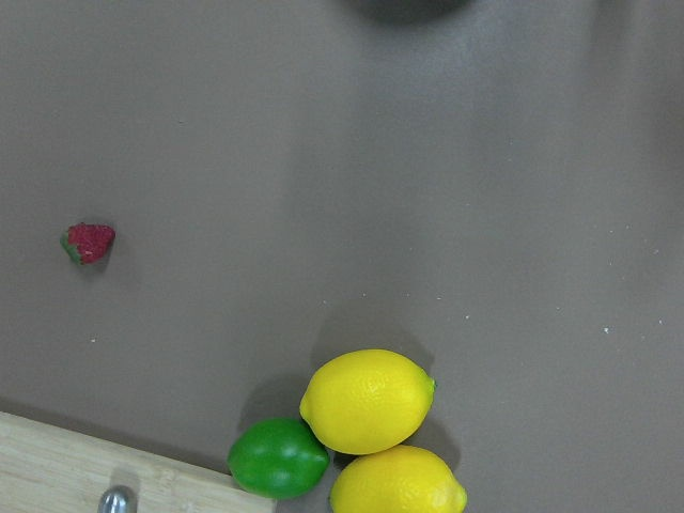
- Verify: the point at (403,103) has smaller depth from the camera than the point at (361,471). Answer yes or no.
- No
- What is the Euclidean distance between the point at (403,103) and the point at (464,409)?
- About 23.4cm
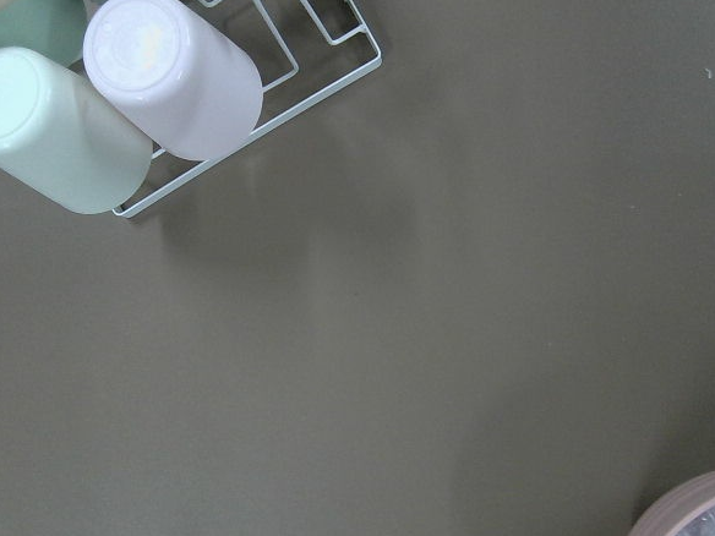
- What is the Euclidean distance between the point at (393,439) and the point at (448,157)?
- About 20.6cm
